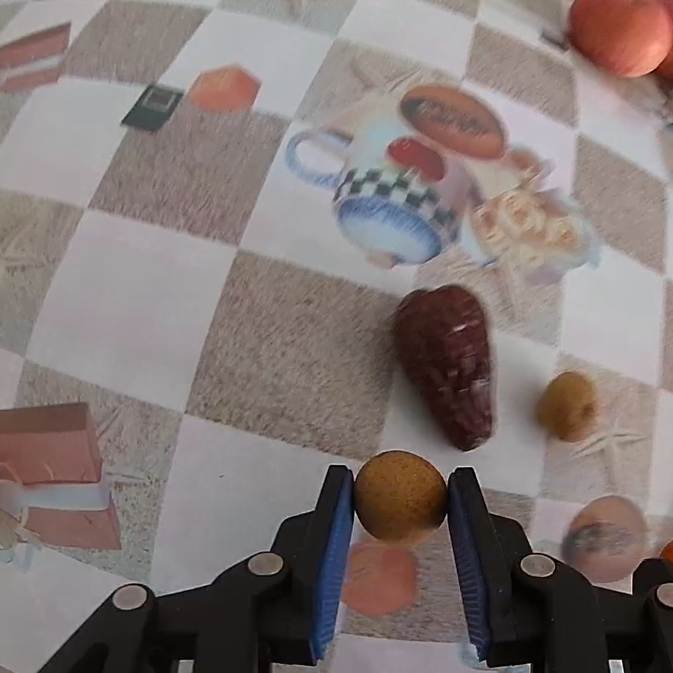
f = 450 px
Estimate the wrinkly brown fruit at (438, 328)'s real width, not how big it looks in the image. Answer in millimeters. About 27 mm, judging by the image.
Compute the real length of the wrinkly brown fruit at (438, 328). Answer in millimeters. It comes to about 52 mm.
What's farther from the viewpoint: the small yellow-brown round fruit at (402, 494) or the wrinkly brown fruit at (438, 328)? The wrinkly brown fruit, I'd say.
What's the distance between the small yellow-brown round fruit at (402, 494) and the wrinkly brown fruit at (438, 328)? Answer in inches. Approximately 2.1 in.
